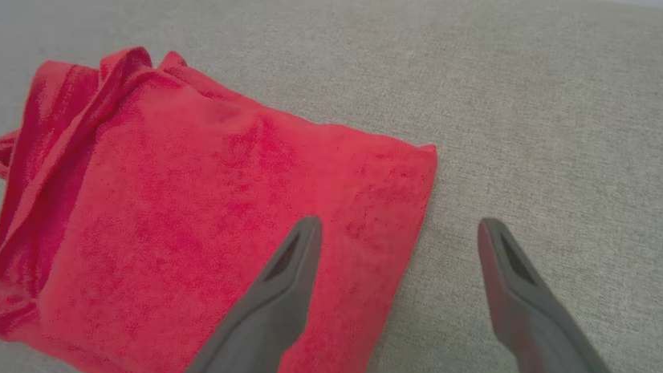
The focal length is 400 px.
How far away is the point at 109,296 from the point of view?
179 mm

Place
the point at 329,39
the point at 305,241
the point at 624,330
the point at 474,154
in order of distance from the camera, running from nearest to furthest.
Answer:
the point at 305,241
the point at 624,330
the point at 474,154
the point at 329,39

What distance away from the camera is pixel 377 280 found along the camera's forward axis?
17.7cm

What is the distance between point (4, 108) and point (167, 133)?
26.0 cm

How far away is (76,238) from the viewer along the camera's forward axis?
0.619ft

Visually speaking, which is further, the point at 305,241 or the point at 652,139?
the point at 652,139

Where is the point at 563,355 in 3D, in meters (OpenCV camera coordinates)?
(0.041, 0.030, 0.067)

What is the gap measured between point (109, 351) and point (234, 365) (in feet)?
0.42

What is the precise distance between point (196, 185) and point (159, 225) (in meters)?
0.02

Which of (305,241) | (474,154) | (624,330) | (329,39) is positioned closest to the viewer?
(305,241)

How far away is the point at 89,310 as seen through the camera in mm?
178

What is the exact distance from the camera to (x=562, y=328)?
0.07m

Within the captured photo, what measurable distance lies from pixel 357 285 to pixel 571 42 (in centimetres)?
24.1

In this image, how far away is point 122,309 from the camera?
0.18 meters

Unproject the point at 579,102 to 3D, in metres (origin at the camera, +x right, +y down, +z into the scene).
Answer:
(0.157, -0.053, 0.228)

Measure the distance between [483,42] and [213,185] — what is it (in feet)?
0.70

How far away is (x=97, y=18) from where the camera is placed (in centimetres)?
43.7

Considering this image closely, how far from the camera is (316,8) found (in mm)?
349

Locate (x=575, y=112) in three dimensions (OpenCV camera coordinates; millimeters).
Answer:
(151, -45, 224)

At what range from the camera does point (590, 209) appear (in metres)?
0.19

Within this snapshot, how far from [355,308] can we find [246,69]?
21.2 cm

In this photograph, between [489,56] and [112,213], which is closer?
[112,213]

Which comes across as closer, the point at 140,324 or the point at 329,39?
the point at 140,324
